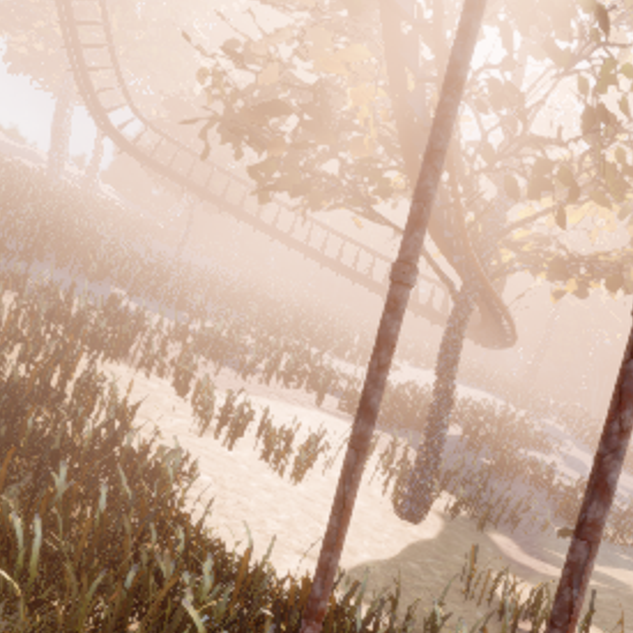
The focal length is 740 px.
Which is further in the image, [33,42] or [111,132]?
[33,42]

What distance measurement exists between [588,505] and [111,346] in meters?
21.1

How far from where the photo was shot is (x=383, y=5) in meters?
14.3

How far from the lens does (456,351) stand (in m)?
19.2

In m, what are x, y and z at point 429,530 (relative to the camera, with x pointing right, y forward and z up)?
(2.91, 18.30, -5.56)

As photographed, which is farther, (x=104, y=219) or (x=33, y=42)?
(x=33, y=42)

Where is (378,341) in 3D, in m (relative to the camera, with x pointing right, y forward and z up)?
(0.48, 5.46, -0.21)

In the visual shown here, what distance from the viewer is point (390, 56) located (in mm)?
14838

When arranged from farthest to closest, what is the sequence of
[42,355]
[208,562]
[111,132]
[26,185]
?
1. [26,185]
2. [111,132]
3. [42,355]
4. [208,562]

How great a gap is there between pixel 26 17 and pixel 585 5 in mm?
58825

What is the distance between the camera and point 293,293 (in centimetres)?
6089

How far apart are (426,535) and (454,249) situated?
707 cm

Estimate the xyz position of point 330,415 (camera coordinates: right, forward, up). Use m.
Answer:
(0.62, 26.15, -3.59)

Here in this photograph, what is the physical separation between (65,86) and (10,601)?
56384mm

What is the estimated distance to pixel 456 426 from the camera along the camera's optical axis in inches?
1294

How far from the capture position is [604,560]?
2091 cm

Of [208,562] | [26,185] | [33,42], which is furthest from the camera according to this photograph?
[33,42]

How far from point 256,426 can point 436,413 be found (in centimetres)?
578

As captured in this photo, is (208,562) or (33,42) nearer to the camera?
(208,562)

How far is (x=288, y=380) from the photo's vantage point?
2746 centimetres

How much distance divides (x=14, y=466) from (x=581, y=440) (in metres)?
34.9

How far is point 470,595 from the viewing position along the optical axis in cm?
1460

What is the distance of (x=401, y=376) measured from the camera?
4233cm
